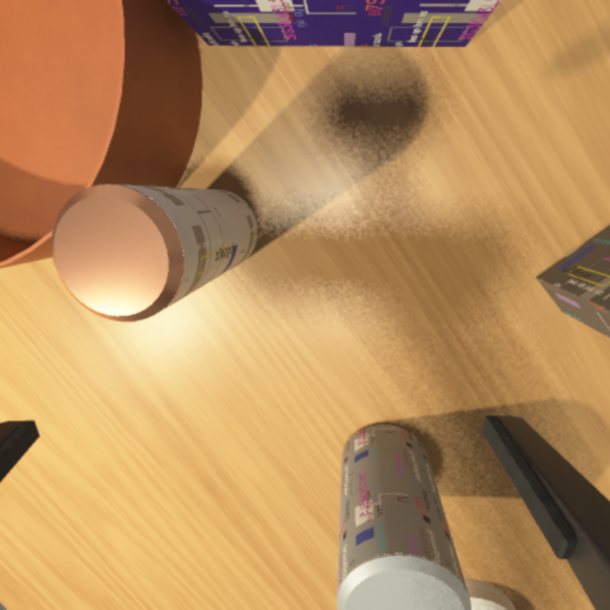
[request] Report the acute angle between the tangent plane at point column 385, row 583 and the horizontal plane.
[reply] Approximately 0°
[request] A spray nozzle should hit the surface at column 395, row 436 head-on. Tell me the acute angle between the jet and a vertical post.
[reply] Approximately 90°
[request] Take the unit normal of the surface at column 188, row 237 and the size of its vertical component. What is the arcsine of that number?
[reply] Approximately 0°
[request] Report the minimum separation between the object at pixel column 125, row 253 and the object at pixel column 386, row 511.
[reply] Approximately 15.4 cm
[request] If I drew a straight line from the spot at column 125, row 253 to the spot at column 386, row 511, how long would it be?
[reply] Approximately 18.6 cm
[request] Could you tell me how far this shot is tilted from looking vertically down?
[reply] Approximately 16°
